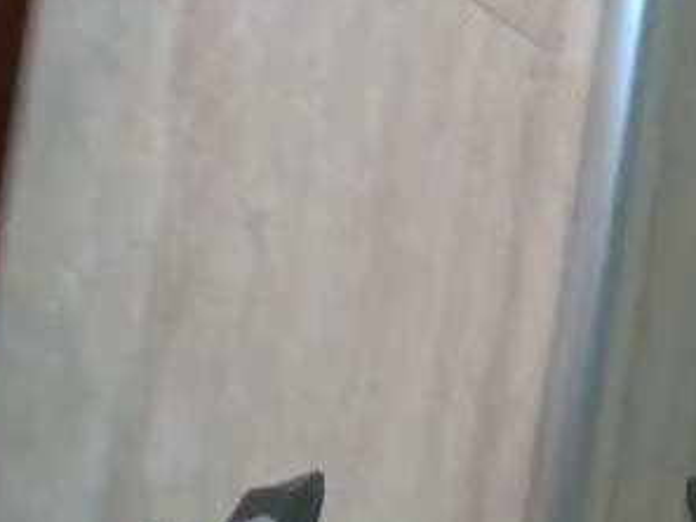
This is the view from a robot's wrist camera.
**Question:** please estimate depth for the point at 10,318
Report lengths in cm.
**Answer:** ~40.0 cm

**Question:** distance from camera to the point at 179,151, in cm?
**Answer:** ~44.5 cm

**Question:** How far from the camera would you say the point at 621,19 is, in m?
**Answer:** ~0.701 m

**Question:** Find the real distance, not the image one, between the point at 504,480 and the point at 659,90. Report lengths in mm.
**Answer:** ~312 mm

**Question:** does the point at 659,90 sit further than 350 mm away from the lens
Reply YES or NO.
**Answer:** YES

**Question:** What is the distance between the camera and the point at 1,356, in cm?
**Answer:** ~39.9 cm

